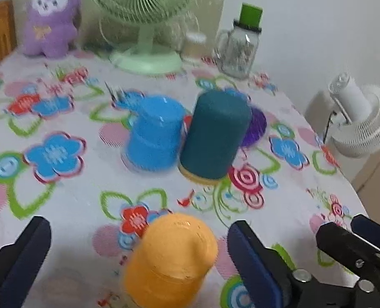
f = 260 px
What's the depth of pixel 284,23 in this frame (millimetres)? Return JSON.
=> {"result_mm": 689}
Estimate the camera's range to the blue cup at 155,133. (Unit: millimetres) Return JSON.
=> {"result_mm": 287}
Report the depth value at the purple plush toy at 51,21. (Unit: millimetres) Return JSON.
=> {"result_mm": 464}
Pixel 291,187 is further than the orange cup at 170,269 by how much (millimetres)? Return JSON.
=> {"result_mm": 214}
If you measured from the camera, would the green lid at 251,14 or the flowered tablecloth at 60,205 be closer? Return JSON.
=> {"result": "flowered tablecloth"}
